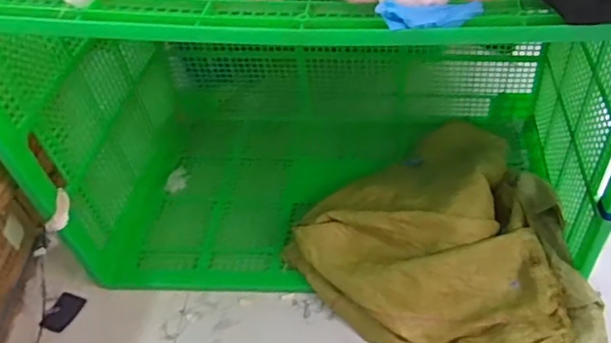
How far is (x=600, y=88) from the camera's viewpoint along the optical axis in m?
0.931

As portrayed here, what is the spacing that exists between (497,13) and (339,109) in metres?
0.763

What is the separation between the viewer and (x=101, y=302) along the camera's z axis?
1.277 metres

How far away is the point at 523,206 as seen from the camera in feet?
3.726

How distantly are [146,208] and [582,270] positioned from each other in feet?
3.288

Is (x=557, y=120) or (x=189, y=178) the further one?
(x=189, y=178)

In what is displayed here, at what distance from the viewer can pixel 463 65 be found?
4.590 ft

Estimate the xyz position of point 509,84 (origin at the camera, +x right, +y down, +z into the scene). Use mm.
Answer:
(542, -232, 1386)

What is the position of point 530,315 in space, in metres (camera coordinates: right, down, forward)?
(0.450, 0.289, 1.045)

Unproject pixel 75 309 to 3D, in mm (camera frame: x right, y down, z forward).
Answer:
(-470, 289, 1273)

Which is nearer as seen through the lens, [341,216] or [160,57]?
[341,216]

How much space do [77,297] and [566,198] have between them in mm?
1074

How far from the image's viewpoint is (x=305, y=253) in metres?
1.168

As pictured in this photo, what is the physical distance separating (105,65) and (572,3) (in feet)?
3.166

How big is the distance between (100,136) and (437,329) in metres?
0.815

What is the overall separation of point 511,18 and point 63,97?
0.848m

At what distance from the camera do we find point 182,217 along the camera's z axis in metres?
1.374

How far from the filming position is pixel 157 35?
78.4cm

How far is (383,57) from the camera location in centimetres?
141.4

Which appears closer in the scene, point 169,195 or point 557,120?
point 557,120

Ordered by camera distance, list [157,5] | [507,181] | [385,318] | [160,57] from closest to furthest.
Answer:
1. [157,5]
2. [385,318]
3. [507,181]
4. [160,57]

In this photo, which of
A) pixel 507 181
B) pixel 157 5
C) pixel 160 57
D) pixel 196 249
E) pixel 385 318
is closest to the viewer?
pixel 157 5

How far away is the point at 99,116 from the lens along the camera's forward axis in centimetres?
125.5
